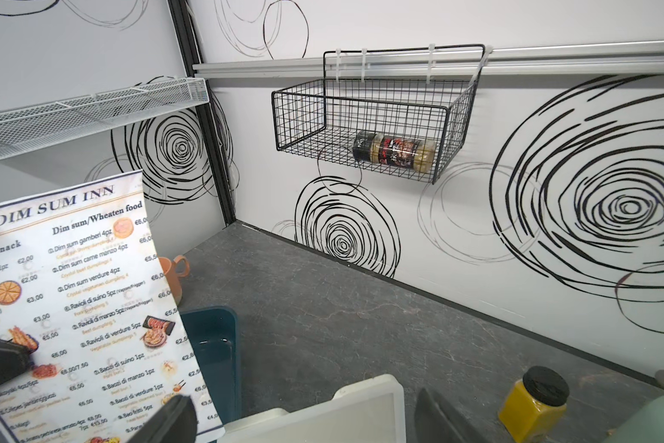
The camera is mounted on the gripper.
Going from the bottom of the image toward the top, which do you get to later: the jar at pixel (534, 406) or the menu at pixel (45, 276)?
Answer:
the menu
If the gripper were directly over the menu at pixel (45, 276) but should be over the jar at pixel (534, 406), which way should it shift to correct the error, left or right?
Answer:
right
If you set aside whichever of the jar at pixel (534, 406) and the menu at pixel (45, 276) is farther from the camera, is the jar at pixel (534, 406) what remains?
Answer:
no
Would moving the jar at pixel (534, 406) leftward in the camera view bring it horizontally closer to the menu at pixel (45, 276)?
Answer:
yes
